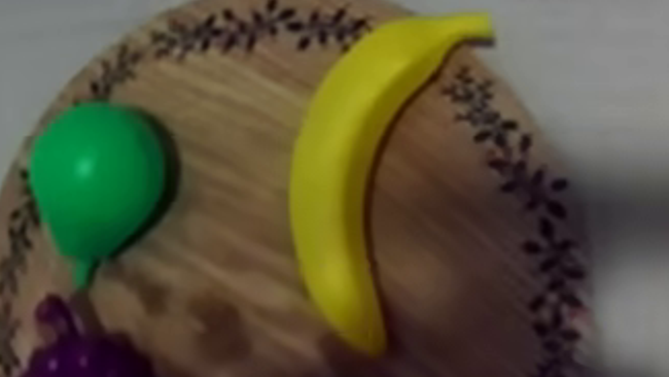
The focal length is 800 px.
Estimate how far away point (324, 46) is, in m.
0.35
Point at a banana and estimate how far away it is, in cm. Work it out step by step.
Pixel: (392, 62)
Endpoints: (318, 310), (417, 17)
Size in pixels = √((417 - 318)² + (310 - 17)²) = 309 px
Physical size ≈ 12.6 cm
Depth = focal length × physical size / size in pixels = 800 × 12.6 / 309 = 32.6 cm
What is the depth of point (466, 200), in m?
0.33
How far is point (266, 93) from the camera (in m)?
0.37
